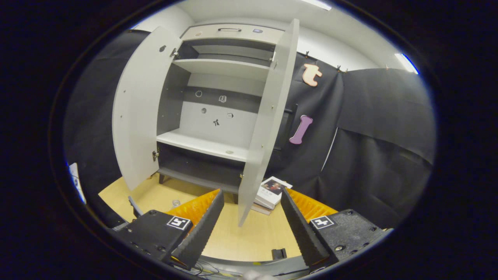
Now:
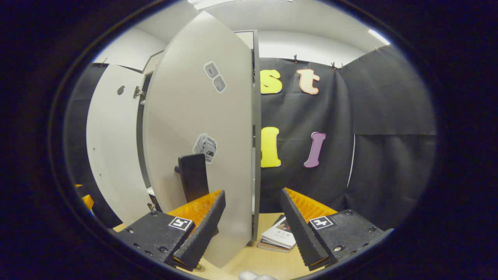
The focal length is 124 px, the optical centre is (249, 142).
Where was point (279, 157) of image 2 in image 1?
hidden
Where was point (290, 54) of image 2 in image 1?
[303, 49]
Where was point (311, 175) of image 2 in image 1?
[293, 151]
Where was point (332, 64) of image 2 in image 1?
[338, 67]
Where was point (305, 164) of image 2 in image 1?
[290, 139]
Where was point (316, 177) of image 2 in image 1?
[297, 154]
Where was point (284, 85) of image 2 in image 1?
hidden
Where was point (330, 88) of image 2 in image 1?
[328, 85]
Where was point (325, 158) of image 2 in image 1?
[308, 140]
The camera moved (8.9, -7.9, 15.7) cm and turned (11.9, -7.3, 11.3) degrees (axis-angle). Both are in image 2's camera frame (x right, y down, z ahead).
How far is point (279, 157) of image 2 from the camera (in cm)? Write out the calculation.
Match in image 1: hidden, so can't triangulate
Depth by eye ≈ 86.0 cm
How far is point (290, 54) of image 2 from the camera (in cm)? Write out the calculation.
Match in image 1: (303, 49)
Lens distortion: too large to triangulate
Depth by eye ≈ 81.4 cm
